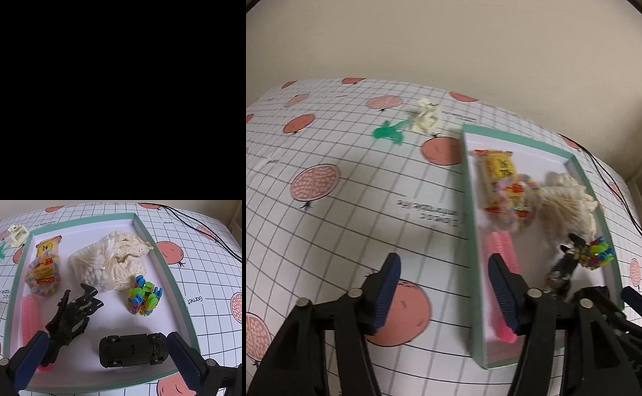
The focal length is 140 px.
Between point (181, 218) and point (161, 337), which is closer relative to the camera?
point (161, 337)

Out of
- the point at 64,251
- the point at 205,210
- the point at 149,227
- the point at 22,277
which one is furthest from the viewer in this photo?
the point at 205,210

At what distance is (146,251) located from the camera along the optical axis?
0.663 ft

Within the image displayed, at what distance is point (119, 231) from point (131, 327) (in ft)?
0.512

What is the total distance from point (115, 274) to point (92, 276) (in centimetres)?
3.4

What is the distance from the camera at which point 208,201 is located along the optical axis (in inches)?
13.31

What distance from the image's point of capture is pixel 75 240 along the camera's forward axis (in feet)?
0.818

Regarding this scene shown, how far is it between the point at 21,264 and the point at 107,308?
0.166 meters

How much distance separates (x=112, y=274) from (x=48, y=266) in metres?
0.097

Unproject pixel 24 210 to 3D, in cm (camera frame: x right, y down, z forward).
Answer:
(-35.6, -33.1, 36.8)

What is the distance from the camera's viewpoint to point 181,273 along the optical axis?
22.2 centimetres

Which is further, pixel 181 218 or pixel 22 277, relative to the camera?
pixel 181 218

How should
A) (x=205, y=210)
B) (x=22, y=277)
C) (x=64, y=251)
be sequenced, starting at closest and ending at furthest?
(x=22, y=277)
(x=64, y=251)
(x=205, y=210)

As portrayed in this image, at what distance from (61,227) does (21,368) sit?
273mm

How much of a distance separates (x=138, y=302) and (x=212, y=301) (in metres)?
0.143

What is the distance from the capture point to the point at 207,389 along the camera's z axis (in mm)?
48

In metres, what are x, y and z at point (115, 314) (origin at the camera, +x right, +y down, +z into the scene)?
(-0.007, 0.021, 0.182)

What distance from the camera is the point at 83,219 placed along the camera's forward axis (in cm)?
24.9

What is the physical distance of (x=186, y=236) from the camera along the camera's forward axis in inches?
10.85

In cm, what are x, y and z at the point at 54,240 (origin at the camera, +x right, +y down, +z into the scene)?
(-11.5, -10.0, 21.4)

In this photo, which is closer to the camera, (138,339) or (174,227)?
(138,339)

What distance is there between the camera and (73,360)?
0.151 metres

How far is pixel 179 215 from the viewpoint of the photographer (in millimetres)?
322
